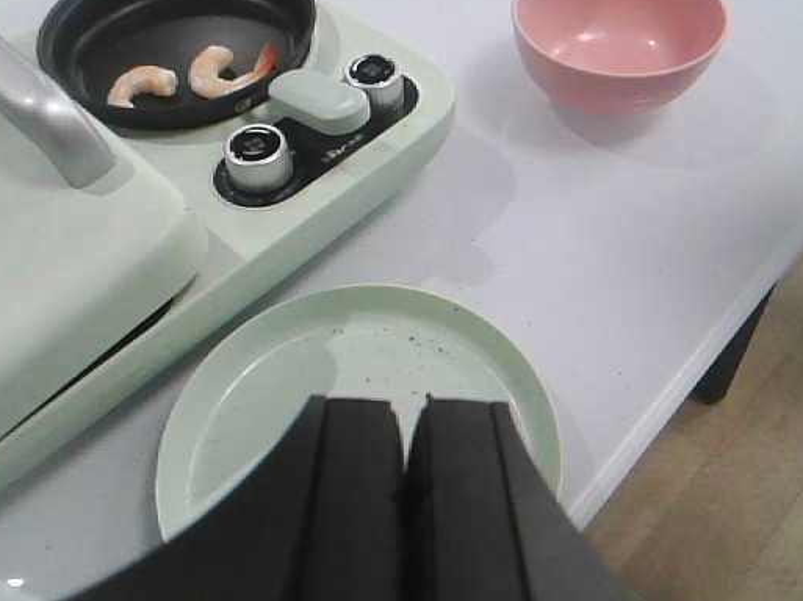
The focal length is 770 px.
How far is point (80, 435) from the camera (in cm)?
38.5
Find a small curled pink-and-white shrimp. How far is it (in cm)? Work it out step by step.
Position in the image: (155, 80)
Edges: (108, 96), (175, 73)
Size in pixels = √((175 − 108)² + (96 − 73)²) = 71 px
Real size ≈ 4.1 cm
Distance from the camera = focal length × real size / size in pixels = 770 × 4.1 / 71 = 44.5 cm
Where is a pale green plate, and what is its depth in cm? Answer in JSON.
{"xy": [396, 345], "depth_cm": 40.7}
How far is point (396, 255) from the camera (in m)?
0.451
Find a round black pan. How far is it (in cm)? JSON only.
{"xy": [155, 8], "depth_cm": 51.5}
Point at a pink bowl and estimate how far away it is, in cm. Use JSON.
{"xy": [619, 32], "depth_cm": 54.6}
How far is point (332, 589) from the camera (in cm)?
7.5
